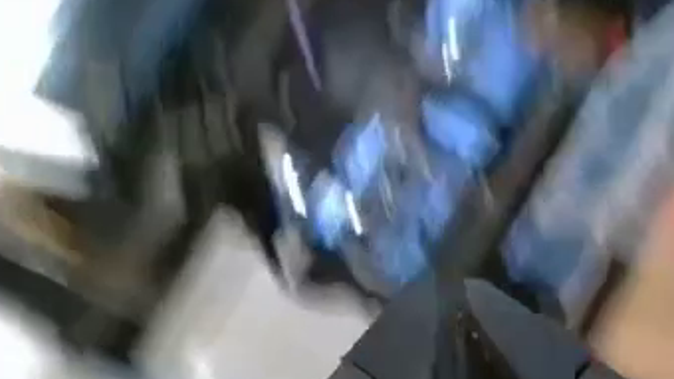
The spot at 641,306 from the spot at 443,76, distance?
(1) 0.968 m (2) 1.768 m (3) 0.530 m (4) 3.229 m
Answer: (2)
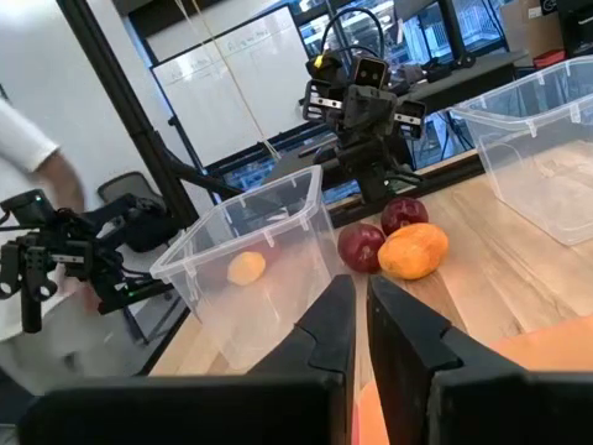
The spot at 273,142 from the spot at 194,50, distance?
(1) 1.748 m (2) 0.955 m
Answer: (2)
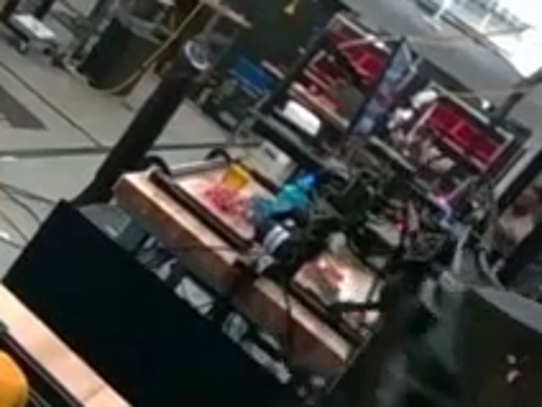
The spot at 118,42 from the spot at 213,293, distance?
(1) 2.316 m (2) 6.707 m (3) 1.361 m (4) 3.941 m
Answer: (4)
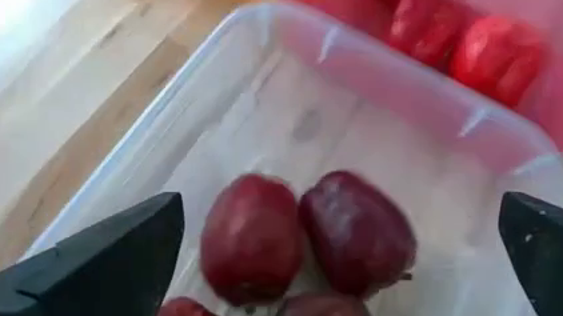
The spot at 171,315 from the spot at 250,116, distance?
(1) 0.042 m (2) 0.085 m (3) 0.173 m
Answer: (3)
